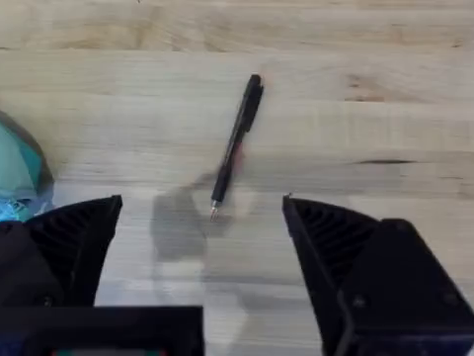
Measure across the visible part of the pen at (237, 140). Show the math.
Real size ~ 14.3 cm
Edge pixels: (213, 216), (258, 76)
Size in pixels = sqrt((258 - 213)**2 + (216 - 76)**2) = 147 px
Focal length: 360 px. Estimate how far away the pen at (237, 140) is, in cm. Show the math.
Depth = focal length * real size / size in pixels = 360 * 14.3 / 147 = 35.0 cm
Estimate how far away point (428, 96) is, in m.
0.35
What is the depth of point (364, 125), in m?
0.35
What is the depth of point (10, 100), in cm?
36.7
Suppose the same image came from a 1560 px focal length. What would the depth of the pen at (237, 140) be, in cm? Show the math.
Depth = focal length * real size / size in pixels = 1560 * 14.3 / 147 = 151.8 cm
